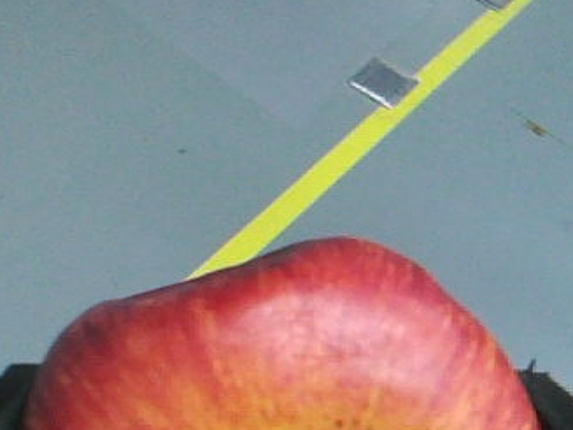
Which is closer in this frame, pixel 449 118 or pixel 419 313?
pixel 419 313

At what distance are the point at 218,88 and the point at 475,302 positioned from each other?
2.194 ft

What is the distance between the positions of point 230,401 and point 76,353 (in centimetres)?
2.1

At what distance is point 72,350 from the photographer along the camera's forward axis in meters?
0.11

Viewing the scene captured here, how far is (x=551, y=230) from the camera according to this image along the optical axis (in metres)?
1.60

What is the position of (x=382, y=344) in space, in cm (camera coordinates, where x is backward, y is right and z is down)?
(-10.4, 1.2, 1.6)

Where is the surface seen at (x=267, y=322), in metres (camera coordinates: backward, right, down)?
(-0.104, -0.002, 0.013)

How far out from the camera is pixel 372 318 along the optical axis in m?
0.10

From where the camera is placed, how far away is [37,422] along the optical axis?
104 millimetres

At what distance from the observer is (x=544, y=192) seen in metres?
1.66

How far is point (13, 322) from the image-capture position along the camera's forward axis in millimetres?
1398

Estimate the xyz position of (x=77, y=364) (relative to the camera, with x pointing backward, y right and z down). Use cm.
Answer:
(-10.5, -2.5, 1.8)

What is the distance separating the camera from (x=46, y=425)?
103 millimetres

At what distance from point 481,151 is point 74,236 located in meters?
0.80

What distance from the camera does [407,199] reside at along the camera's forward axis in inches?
63.74

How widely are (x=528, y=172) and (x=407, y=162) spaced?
237mm

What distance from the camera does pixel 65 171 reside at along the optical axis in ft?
5.21

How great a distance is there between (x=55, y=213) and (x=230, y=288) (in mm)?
1480

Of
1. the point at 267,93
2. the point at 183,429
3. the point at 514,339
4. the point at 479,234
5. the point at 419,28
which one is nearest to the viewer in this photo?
the point at 183,429

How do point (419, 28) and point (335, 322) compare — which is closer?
point (335, 322)

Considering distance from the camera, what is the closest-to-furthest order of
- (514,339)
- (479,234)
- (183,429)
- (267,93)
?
(183,429) < (514,339) < (479,234) < (267,93)

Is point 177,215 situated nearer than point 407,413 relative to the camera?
No

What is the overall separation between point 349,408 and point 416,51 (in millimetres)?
1824
